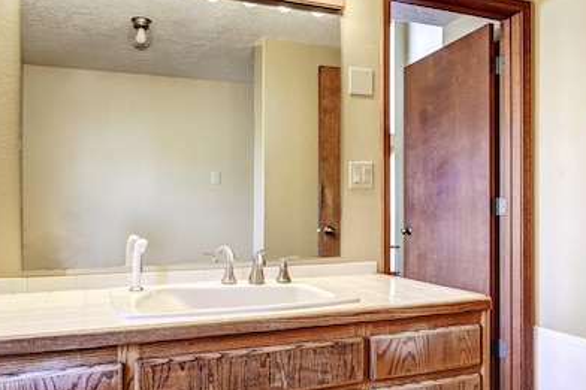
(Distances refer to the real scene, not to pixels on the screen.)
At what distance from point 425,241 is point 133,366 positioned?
2.29 meters

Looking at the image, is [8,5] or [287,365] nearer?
[287,365]

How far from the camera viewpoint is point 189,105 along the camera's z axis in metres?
1.78

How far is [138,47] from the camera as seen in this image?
5.62 ft

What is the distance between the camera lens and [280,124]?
1958 millimetres

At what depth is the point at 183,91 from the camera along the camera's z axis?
1766 millimetres

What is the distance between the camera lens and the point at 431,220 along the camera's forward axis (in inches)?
118

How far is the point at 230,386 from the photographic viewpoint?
118 centimetres

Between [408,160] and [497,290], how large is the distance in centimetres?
99

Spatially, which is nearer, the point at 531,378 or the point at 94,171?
the point at 94,171

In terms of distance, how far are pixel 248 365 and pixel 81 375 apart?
0.41 meters

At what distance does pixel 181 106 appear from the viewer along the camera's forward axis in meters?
1.76

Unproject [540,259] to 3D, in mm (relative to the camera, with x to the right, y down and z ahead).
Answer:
(1248, 333, 2536)

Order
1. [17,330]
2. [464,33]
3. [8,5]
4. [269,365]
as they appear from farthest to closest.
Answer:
[464,33] > [8,5] > [269,365] > [17,330]

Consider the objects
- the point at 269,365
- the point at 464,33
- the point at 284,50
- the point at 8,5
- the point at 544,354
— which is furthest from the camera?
the point at 464,33

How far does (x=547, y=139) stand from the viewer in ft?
8.25

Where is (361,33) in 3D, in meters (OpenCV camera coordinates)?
(0.28, -0.69, 2.11)

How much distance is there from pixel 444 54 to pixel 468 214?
955 mm

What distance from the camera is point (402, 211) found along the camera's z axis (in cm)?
341

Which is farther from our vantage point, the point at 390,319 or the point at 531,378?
the point at 531,378

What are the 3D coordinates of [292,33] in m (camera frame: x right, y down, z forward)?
(-0.01, -0.66, 1.99)

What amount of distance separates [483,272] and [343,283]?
1.15 meters

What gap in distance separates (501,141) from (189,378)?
2.15 metres
